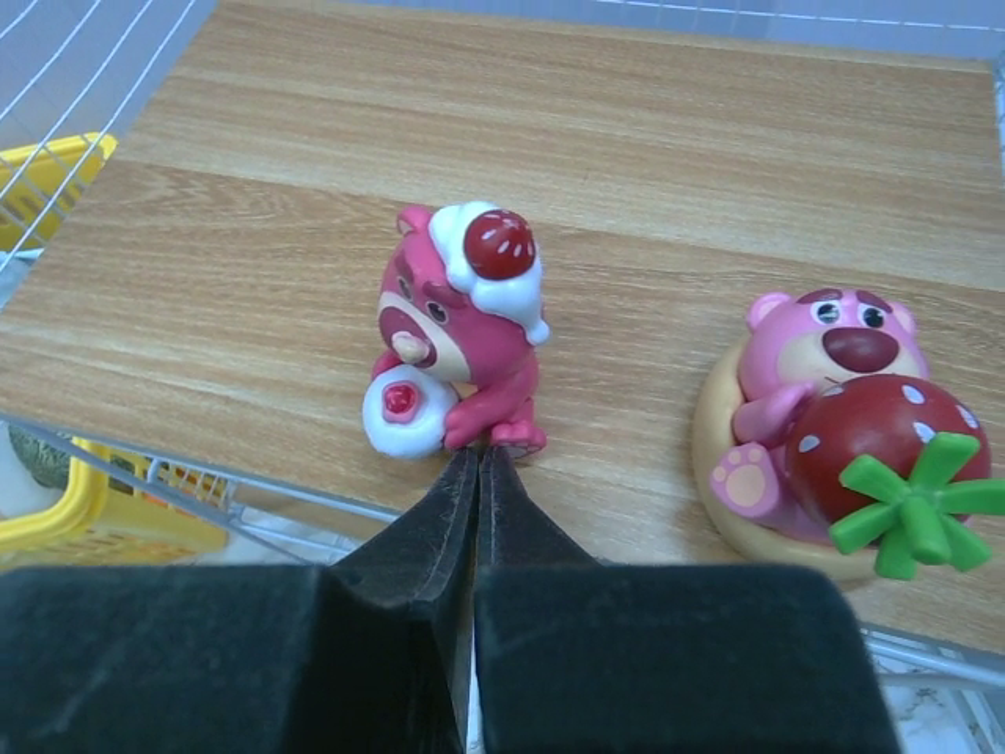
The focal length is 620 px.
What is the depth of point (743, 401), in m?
0.134
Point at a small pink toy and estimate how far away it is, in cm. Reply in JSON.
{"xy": [462, 310], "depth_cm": 11.6}
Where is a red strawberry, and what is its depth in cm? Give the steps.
Location: (500, 250)
Opposite edges: (483, 214), (514, 277)
Size in the image = sqrt((514 - 483)^2 + (277 - 214)^2) = 70 px
Real size ≈ 1.2 cm
Distance from the camera = focal length * real size / size in the image = 620 * 1.2 / 70 = 10.6 cm
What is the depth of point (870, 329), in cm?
12.0
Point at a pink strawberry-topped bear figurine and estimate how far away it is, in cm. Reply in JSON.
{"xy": [822, 338], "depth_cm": 12.2}
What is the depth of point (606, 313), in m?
0.172
